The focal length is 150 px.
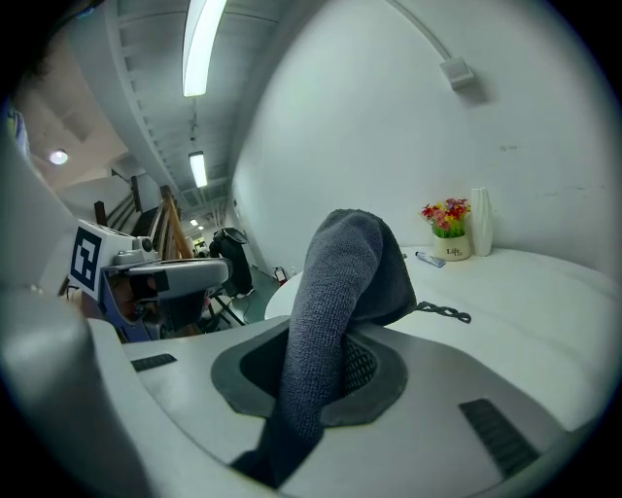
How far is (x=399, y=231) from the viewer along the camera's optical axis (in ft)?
1.994

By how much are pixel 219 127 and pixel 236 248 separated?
189.2 centimetres

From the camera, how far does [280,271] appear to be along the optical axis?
203.6cm

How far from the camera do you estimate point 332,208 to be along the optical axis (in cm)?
88.8

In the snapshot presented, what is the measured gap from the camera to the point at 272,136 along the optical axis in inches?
42.03

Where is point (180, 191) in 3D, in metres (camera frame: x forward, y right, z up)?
(2.459, -2.899, 1.189)

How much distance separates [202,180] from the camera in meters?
2.194

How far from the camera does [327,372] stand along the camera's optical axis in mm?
69

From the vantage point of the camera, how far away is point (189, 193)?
8.856 feet

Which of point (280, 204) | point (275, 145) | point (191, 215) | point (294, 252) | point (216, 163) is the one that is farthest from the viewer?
point (191, 215)

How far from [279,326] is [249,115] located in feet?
6.466

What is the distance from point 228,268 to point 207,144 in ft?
8.988

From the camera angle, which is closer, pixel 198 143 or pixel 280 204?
pixel 280 204

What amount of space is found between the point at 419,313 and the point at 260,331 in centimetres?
35.0

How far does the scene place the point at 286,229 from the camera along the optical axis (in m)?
1.538

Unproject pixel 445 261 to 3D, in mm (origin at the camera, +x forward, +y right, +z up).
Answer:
(387, 436, -52)

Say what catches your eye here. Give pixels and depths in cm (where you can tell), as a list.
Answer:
- cloth (343, 283): 8.1 cm
- table (535, 302)
